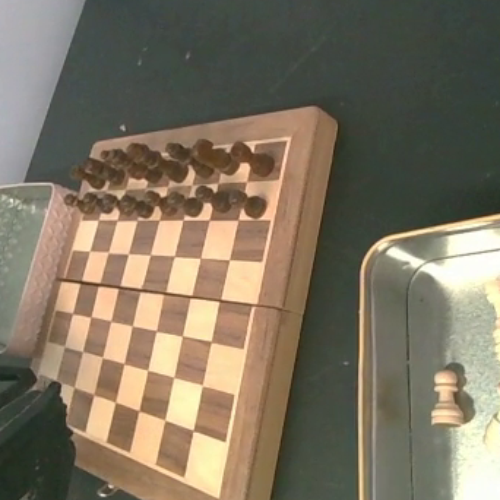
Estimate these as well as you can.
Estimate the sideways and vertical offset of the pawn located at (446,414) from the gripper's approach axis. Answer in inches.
3.3 right; 5.5 down
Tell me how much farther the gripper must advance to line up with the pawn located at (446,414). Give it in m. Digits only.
0.144
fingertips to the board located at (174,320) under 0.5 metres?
Yes.
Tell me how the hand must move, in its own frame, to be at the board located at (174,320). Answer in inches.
3.1 left; 7.1 down; 10.9 forward
